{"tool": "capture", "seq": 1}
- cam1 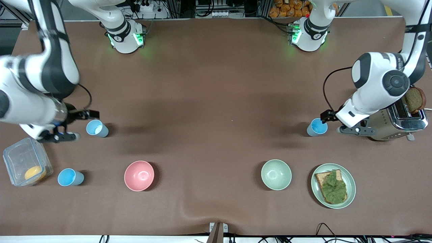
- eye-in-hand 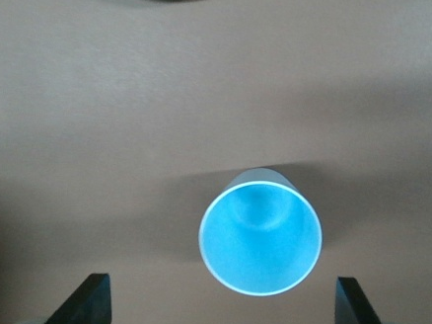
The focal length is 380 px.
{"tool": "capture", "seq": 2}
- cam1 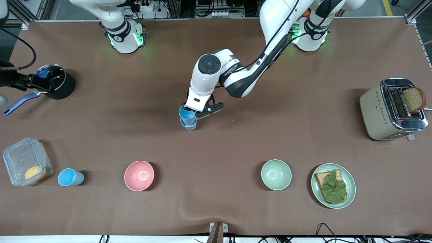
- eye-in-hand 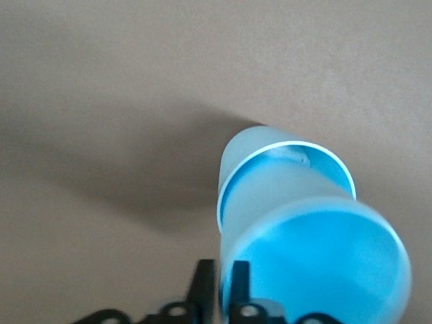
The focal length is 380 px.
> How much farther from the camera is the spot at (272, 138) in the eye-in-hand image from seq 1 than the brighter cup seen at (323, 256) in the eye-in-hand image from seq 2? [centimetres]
11.1cm.
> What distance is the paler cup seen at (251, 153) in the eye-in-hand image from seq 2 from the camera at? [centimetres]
22.0cm.
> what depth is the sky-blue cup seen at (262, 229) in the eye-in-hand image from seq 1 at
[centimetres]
32.4cm.
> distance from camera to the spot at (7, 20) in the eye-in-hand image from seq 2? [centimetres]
23.4cm.
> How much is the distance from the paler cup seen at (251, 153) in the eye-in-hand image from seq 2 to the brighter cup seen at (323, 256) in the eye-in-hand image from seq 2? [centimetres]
6.9cm.
